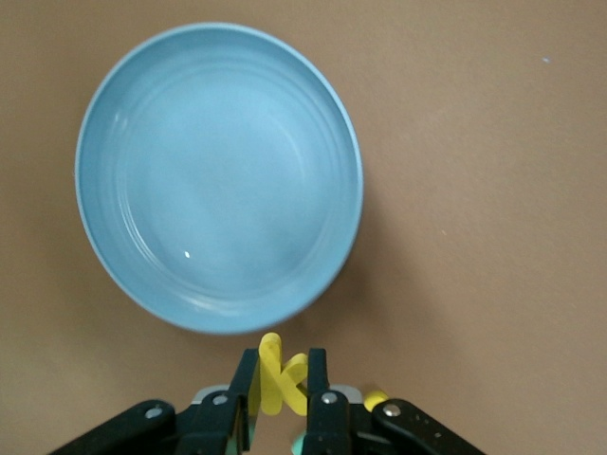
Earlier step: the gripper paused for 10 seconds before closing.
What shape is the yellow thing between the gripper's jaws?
Like a letter X or K
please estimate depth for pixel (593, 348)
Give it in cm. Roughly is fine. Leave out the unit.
23
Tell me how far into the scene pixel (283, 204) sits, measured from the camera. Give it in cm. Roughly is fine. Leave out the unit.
25
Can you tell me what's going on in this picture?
A light blue plate sits on a plain brown surface, with a black gripper holding a yellow object beside it and a bit of something teal and another bit of yellow peeking out near the jaws.
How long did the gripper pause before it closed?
10 seconds
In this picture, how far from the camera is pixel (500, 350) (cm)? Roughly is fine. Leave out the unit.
24
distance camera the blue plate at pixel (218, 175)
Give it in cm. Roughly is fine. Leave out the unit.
26
